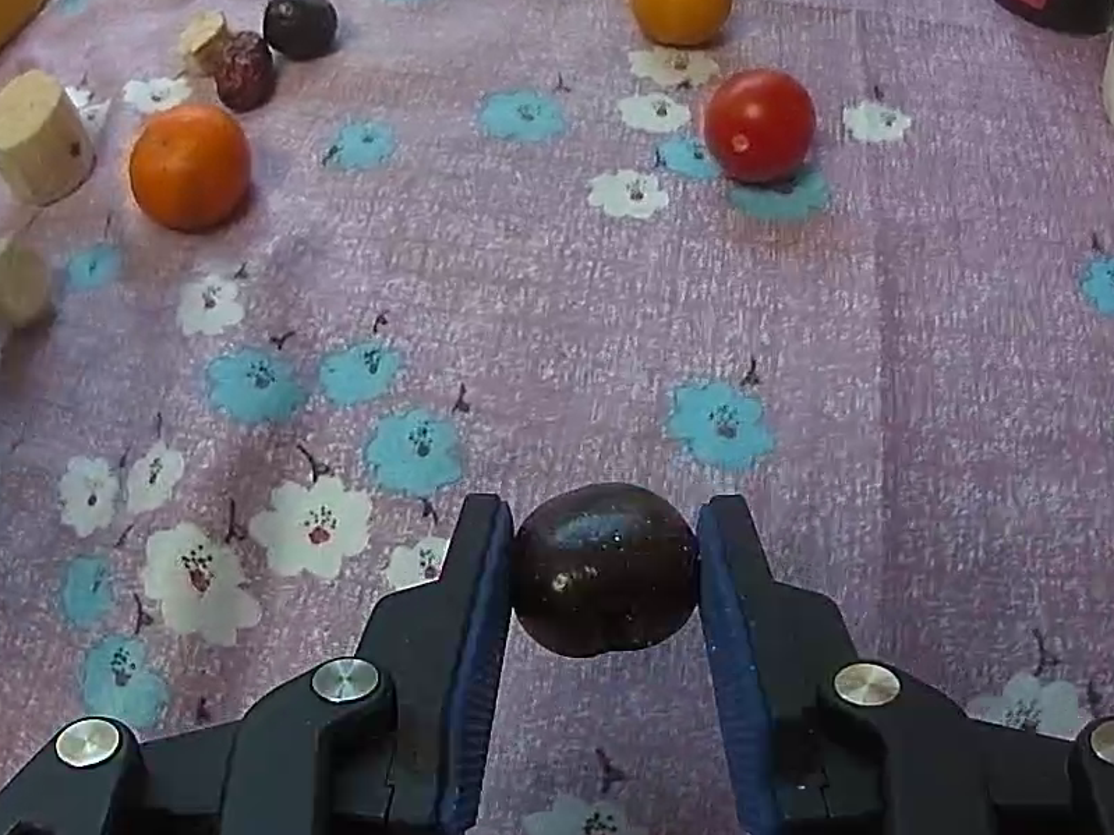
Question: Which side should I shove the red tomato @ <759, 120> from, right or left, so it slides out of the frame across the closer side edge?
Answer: Left

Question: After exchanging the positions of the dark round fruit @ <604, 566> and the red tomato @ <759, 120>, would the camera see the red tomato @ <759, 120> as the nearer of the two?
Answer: Yes

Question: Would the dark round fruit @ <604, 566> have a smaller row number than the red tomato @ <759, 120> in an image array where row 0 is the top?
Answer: No

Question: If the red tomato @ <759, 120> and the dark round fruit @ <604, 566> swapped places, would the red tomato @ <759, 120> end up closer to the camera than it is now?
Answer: Yes

